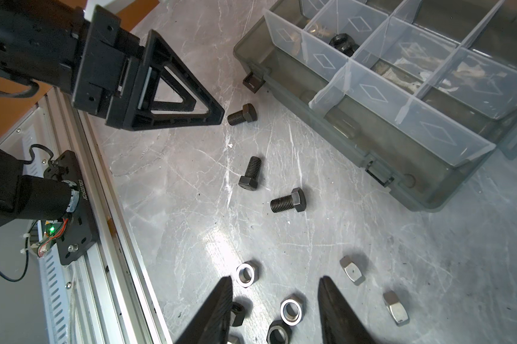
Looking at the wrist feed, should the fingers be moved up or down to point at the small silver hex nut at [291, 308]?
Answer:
down
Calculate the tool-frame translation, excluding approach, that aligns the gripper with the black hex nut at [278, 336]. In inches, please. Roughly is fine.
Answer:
right by 0 in and down by 6 in
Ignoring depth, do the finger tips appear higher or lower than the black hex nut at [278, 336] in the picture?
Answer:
higher
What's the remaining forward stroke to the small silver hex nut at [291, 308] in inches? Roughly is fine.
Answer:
about 3 in
